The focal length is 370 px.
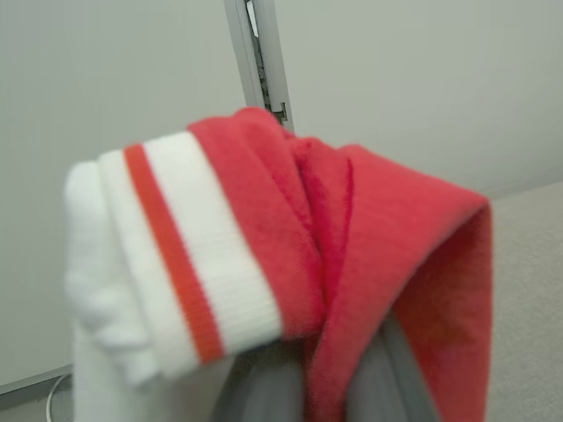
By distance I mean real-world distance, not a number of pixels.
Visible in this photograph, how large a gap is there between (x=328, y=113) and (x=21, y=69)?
1.569 ft

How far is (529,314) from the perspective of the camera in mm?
300

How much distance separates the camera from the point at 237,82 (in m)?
0.634

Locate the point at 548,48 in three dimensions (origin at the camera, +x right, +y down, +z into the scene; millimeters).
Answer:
(568, -349, 704)

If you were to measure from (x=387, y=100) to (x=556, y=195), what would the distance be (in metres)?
0.343

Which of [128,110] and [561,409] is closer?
[561,409]

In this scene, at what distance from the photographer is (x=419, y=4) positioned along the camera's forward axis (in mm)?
621

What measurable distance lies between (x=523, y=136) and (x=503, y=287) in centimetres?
62.7

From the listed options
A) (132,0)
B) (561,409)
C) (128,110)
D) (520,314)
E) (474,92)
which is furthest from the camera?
(474,92)

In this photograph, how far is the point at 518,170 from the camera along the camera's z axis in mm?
834

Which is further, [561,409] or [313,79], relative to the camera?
[313,79]

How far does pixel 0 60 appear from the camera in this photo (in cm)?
55.3

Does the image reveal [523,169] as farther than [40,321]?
Yes

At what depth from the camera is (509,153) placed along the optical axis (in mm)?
803

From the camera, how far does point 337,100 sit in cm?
67.3

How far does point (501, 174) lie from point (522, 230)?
49.1cm

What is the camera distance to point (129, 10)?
56.0 centimetres

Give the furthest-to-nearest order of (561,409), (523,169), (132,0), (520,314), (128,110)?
(523,169) > (128,110) > (132,0) > (520,314) > (561,409)

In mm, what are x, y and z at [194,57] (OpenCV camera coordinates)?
(-138, -246, 603)

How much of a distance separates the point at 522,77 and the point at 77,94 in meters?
0.844

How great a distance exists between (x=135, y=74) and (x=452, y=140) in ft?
2.038

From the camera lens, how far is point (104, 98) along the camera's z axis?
601 mm

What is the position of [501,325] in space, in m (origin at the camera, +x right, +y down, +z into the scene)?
(0.188, 0.099, 0.296)
